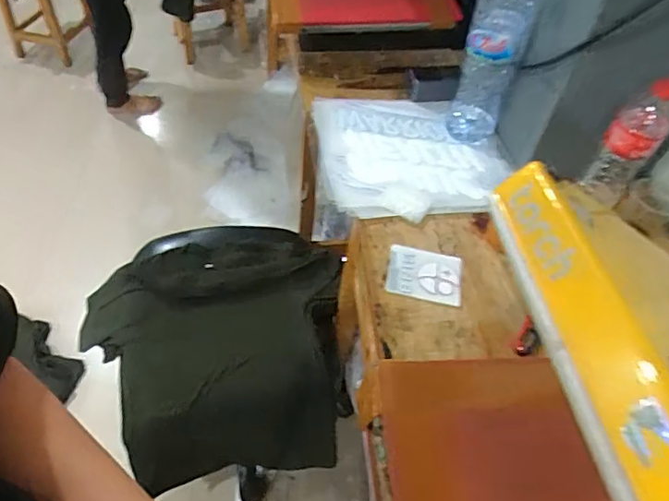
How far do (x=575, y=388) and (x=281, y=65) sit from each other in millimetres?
2272

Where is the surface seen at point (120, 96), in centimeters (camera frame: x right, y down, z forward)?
(-101.3, -73.3, 232.3)

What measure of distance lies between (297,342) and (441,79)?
0.594m

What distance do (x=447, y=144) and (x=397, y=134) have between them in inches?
3.58

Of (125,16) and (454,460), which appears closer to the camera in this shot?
(454,460)

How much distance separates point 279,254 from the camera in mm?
1145

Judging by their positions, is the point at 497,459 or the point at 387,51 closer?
the point at 497,459

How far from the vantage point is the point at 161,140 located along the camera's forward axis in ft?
7.493

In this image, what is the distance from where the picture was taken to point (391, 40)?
1088 mm

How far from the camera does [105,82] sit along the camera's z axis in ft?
7.628

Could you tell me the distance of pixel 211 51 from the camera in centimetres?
269.9

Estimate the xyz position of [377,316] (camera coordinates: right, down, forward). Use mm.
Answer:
(55, 87, 732)

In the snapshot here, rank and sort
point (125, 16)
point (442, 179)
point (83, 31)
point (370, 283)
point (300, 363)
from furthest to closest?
1. point (83, 31)
2. point (125, 16)
3. point (300, 363)
4. point (442, 179)
5. point (370, 283)

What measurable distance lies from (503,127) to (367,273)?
388 millimetres

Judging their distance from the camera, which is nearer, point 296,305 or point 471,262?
point 471,262

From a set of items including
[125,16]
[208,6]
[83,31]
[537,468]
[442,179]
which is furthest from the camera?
[208,6]

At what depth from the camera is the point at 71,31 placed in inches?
92.39

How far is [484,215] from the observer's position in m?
0.855

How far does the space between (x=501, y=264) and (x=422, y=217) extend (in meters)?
0.135

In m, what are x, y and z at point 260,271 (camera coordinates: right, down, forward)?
(-0.163, 0.045, 1.126)

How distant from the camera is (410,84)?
1.090 m

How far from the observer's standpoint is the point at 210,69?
2695 mm

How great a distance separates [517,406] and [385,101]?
27.20 inches
